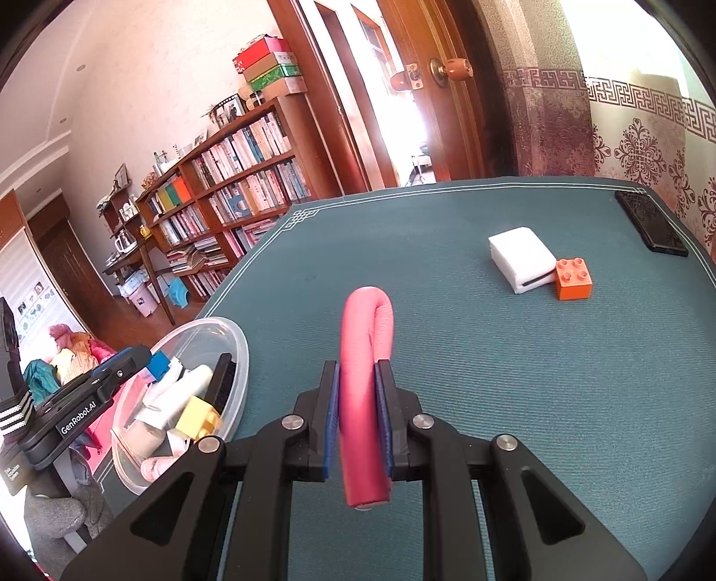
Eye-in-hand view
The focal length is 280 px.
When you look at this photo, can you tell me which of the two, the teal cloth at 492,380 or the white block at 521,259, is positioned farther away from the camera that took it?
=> Seen from the camera, of the teal cloth at 492,380 and the white block at 521,259 the further one is the white block.
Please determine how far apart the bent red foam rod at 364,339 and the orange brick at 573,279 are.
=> The distance from the bent red foam rod at 364,339 to the orange brick at 573,279 is 0.200 m.
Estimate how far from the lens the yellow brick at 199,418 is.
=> Looking through the camera, the yellow brick at 199,418 is about 0.190 m away.
